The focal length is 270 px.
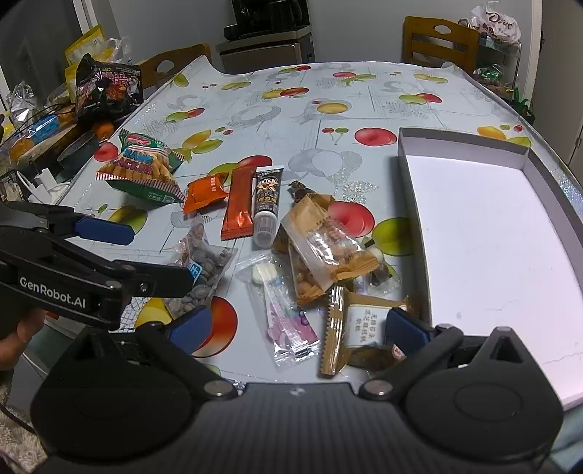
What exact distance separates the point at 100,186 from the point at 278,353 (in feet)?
1.449

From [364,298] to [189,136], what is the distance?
438mm

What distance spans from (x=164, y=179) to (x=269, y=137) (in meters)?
0.173

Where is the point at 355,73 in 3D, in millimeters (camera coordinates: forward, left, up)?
(571, -146, 421)

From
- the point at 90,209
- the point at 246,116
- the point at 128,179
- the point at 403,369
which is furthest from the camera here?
the point at 246,116

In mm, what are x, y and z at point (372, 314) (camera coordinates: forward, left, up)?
(164, -49, -45)

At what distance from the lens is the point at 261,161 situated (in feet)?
1.141

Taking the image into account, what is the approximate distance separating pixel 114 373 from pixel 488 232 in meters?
0.289

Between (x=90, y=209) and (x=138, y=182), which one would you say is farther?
(x=90, y=209)

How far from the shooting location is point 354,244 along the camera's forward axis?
0.196 meters

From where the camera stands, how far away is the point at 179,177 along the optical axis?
0.362 m

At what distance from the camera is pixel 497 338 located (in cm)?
6.9

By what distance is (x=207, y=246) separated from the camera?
242 mm

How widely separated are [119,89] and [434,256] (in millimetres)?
806

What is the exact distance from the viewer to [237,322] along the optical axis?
0.203 meters

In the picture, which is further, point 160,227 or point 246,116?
point 246,116

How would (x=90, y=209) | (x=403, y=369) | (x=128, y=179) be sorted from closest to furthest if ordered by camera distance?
(x=403, y=369) < (x=128, y=179) < (x=90, y=209)

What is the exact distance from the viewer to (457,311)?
17.6 centimetres

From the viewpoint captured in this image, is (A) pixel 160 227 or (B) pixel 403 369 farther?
(A) pixel 160 227

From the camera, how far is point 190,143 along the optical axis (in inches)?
16.99

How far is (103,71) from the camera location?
45.8cm

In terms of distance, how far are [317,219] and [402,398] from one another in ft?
0.530

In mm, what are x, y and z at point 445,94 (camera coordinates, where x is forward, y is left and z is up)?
(449, -316, 314)
